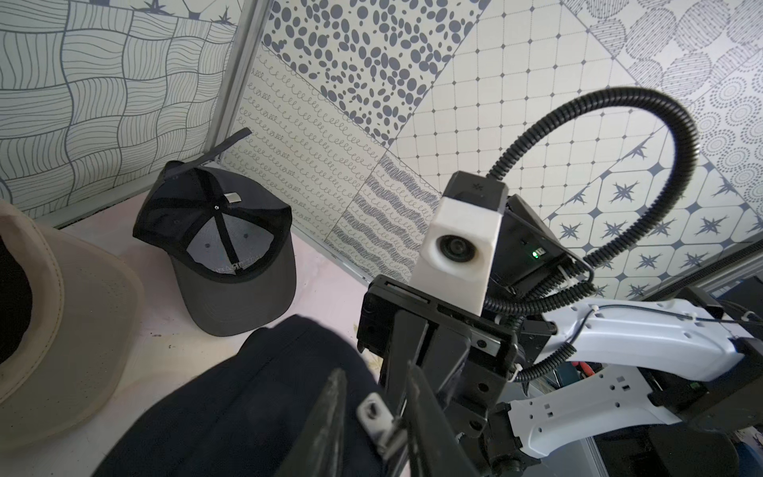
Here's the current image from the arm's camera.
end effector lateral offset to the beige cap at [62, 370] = 0.32 meters left
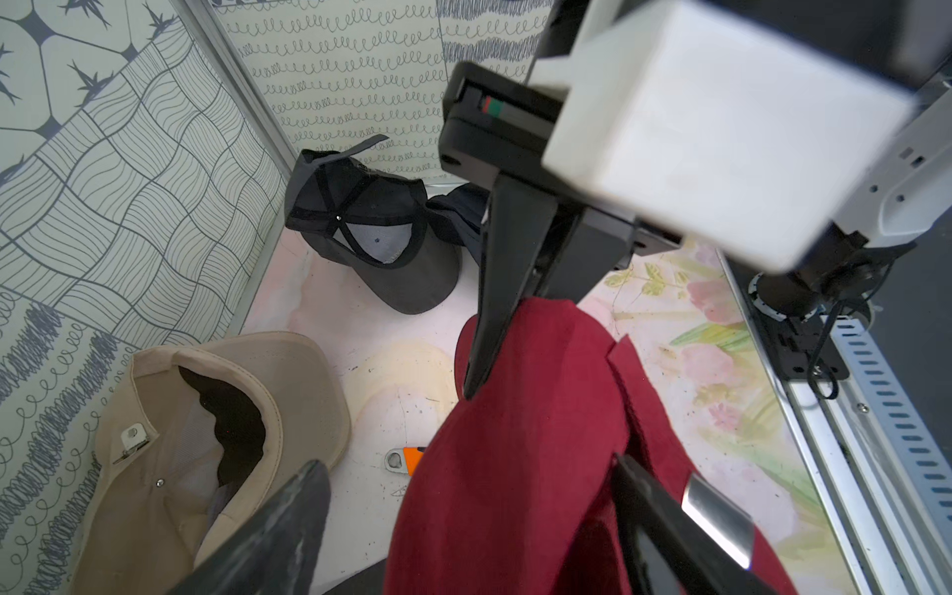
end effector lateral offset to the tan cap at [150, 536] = 0.32 meters left
